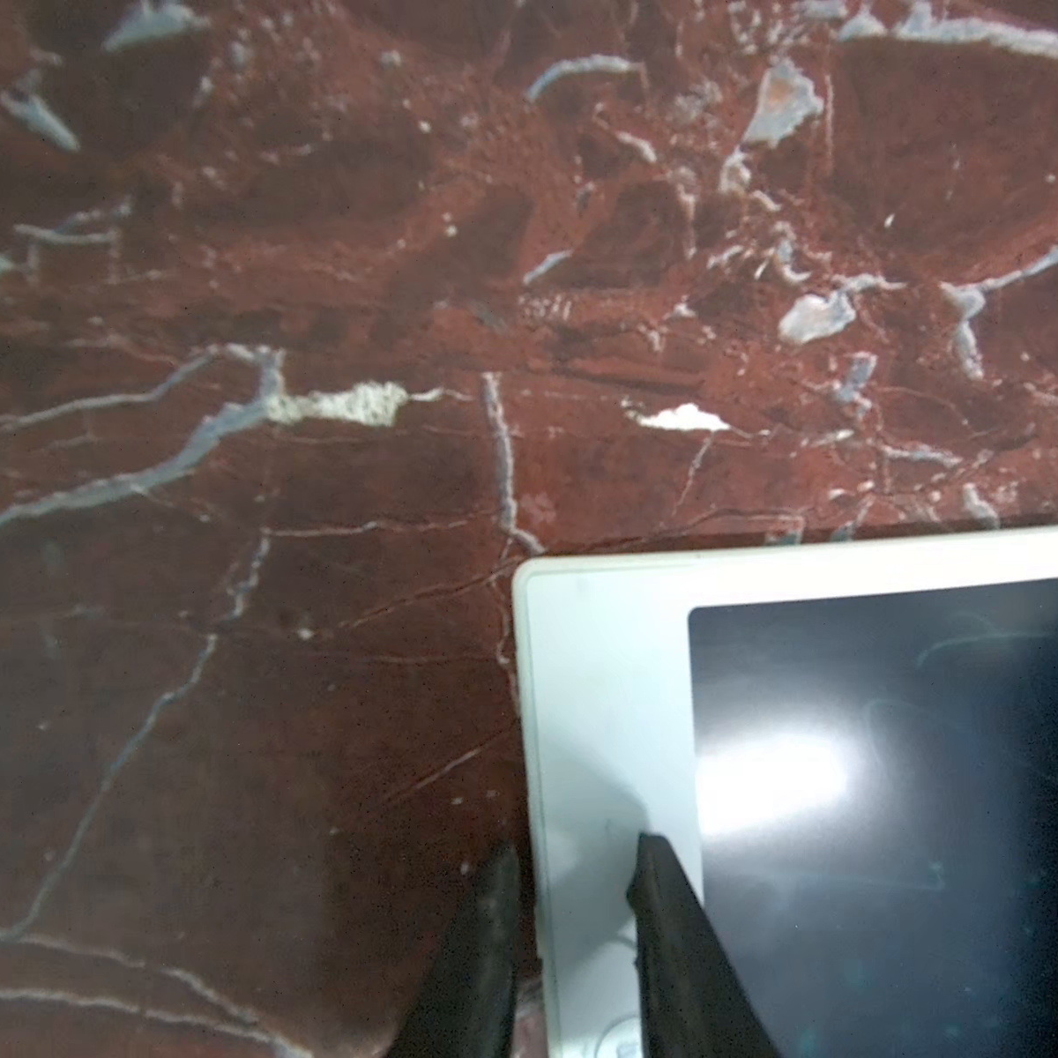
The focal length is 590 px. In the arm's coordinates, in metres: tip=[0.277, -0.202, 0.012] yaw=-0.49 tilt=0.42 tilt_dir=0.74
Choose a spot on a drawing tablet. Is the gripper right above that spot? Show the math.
Drawing tablet: pixel (609, 679)
Spot straight below the gripper: (574, 857)
Error right in the image ≈ 0.007 m
Error up in the image ≈ 0.027 m
Image right, in the arm's axes = (cos(yaw), sin(yaw)) = (cos(-0.49), sin(-0.49)) = (0.882, -0.471)
Image up, in the arm's axes = (-sin(yaw), cos(yaw)) = (0.471, 0.882)
Move = error right × image right + error up × image up = 0.007 × (0.882, -0.471) + 0.027 × (0.471, 0.882) = (0.019, 0.021) m
New position = tip + move = (0.277, -0.202) + (0.019, 0.021) = (0.296, -0.181) m
Distance to move = √(0.019² + 0.021²) = 0.028 m
Lined up (within 0.02 m)? 0.028 ≥ 0.02, so no
